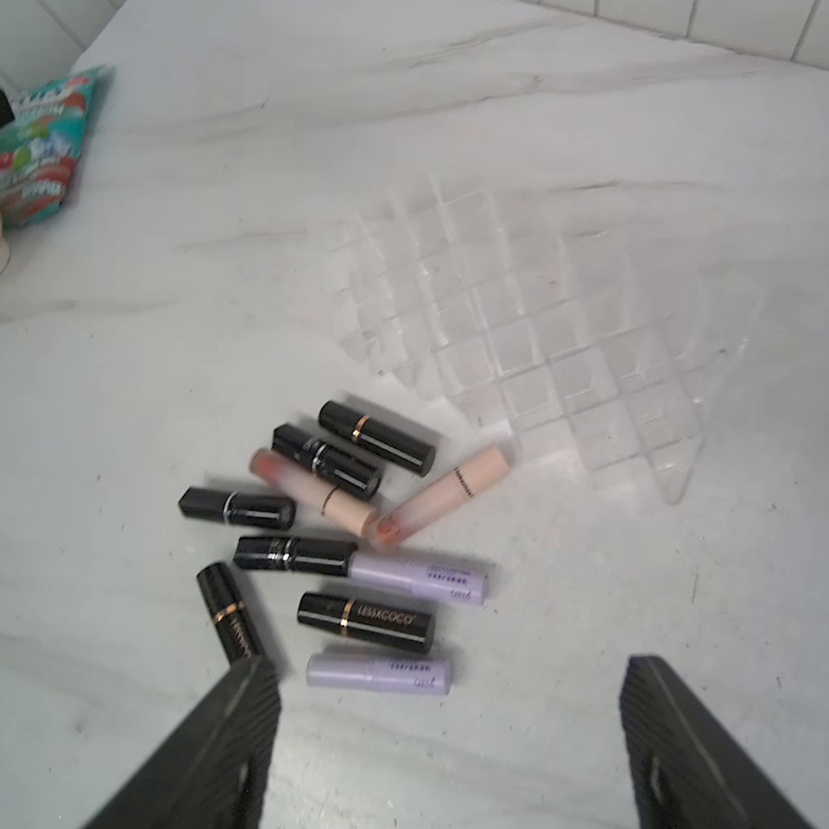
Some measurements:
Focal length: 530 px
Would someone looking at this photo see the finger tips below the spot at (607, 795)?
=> no
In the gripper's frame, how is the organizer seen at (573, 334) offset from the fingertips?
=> 78 millimeters to the right, 40 millimeters down and 259 millimeters forward
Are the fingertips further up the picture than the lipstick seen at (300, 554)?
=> no
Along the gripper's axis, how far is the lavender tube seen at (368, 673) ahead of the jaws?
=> about 136 millimeters
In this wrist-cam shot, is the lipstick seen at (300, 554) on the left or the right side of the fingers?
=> left
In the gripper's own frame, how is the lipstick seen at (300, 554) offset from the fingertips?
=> 93 millimeters to the left, 143 millimeters down and 181 millimeters forward
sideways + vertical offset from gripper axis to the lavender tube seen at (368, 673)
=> 47 millimeters to the left and 182 millimeters down
